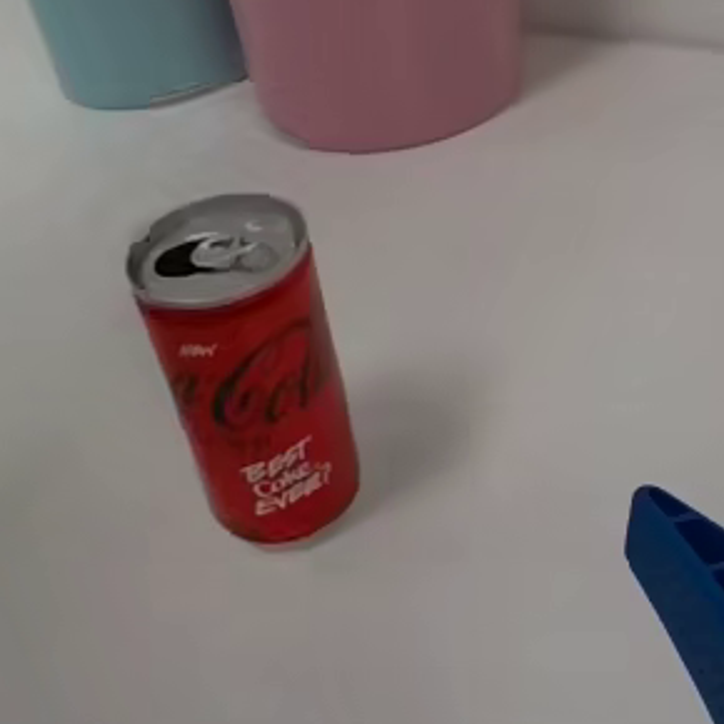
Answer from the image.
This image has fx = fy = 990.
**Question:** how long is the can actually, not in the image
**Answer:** About 0.108 m

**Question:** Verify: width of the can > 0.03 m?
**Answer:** Yes

